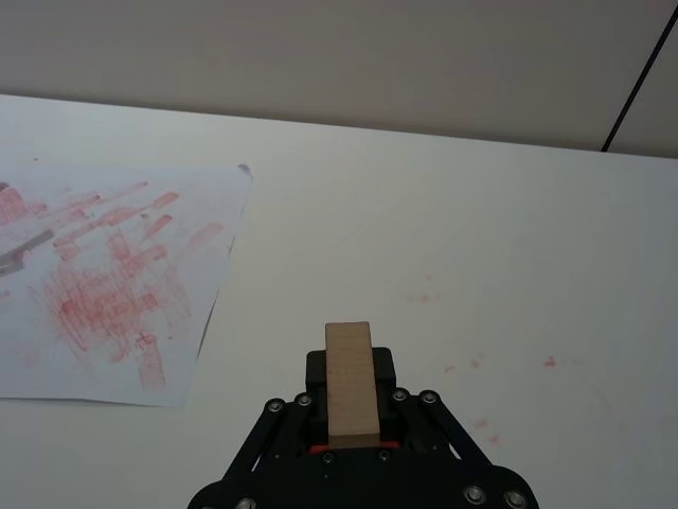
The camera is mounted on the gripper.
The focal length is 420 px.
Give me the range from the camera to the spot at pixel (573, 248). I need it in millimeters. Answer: 291 millimeters
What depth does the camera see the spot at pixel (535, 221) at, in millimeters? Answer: 307 millimeters
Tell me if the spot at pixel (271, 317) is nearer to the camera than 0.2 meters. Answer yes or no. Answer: No
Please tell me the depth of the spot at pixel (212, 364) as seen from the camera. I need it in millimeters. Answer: 253 millimeters
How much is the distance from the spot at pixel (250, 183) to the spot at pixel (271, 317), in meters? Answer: 0.126 meters
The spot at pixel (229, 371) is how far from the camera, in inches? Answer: 9.8 inches
